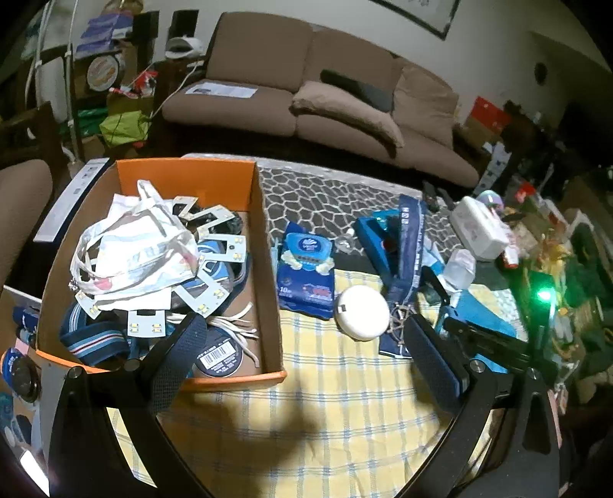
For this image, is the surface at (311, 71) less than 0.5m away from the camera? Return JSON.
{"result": false}
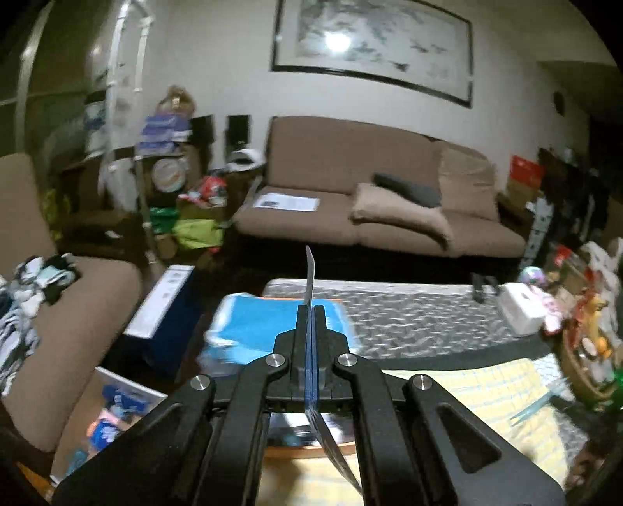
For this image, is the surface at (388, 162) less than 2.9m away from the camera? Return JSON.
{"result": true}
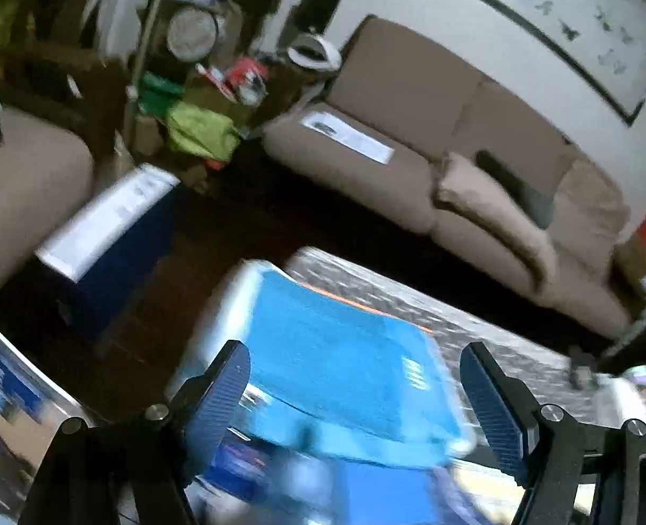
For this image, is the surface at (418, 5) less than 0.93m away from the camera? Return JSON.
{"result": false}
